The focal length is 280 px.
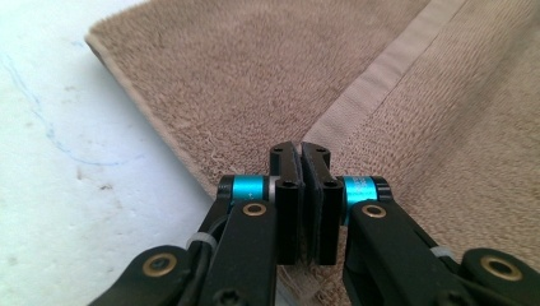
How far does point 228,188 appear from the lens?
0.085m

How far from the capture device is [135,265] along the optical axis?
57 millimetres

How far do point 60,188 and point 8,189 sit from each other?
0.86 inches

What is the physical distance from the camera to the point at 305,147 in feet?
0.345

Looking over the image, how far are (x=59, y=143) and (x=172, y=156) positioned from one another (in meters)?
0.060

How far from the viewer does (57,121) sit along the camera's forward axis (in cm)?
13.8

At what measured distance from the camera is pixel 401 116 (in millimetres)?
138

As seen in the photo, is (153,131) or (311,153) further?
(153,131)

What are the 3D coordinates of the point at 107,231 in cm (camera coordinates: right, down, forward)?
(-6.8, 3.3, 11.4)

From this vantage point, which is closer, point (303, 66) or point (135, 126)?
point (135, 126)

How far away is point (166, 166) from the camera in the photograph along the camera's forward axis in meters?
0.128

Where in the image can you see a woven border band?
(382,79)

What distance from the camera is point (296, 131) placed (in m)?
0.132

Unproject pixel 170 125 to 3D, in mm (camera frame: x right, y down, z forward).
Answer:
(-44, -12, 121)

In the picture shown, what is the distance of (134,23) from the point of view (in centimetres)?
15.6

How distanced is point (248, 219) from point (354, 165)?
0.065m

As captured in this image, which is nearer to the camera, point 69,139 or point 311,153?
point 311,153

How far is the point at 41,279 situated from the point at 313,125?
0.129m
